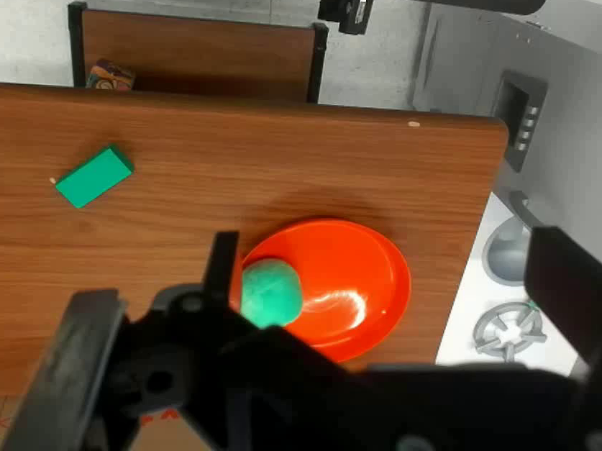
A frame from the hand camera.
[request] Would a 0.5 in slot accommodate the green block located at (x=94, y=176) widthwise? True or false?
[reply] False
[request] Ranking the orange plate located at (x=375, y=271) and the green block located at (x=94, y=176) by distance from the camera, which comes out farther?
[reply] orange plate
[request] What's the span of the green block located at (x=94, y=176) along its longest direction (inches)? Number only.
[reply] 2.6
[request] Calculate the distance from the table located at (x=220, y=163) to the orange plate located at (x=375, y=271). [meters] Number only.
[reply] 0.193
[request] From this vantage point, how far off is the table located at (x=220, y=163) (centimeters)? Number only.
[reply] 46.4
